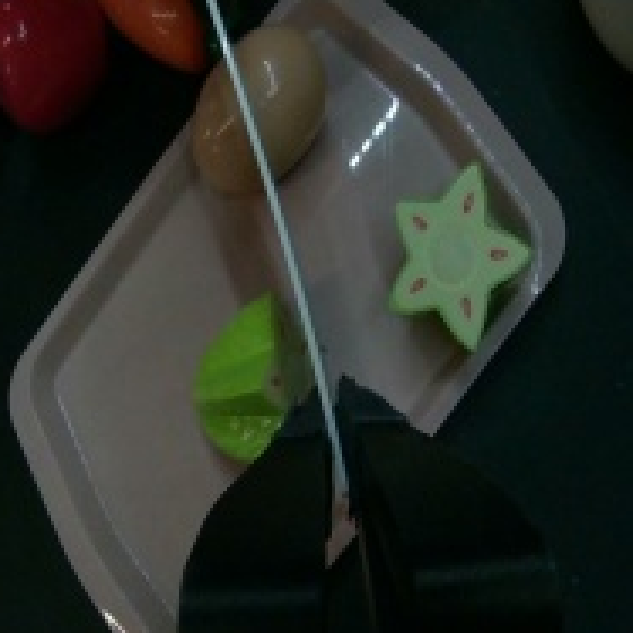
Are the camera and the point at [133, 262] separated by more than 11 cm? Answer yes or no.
yes

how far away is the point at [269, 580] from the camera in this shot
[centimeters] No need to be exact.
7 cm

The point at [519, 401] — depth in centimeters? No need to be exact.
20 cm

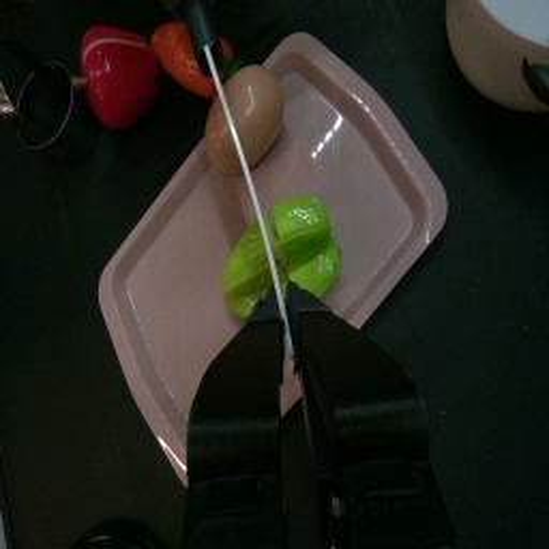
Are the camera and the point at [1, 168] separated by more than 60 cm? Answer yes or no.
no

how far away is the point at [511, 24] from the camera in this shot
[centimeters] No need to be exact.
18 cm

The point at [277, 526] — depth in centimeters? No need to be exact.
7 cm

